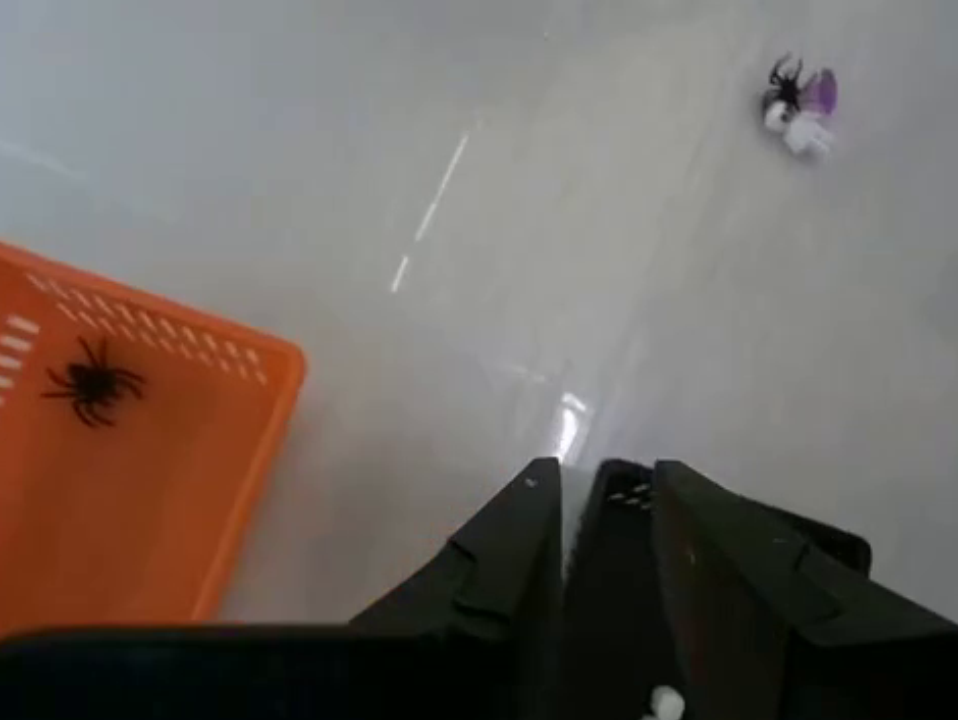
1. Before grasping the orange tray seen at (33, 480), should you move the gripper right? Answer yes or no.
no
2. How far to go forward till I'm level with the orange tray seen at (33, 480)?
11.1 cm along the approach axis.
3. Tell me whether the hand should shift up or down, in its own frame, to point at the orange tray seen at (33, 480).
Shift down.
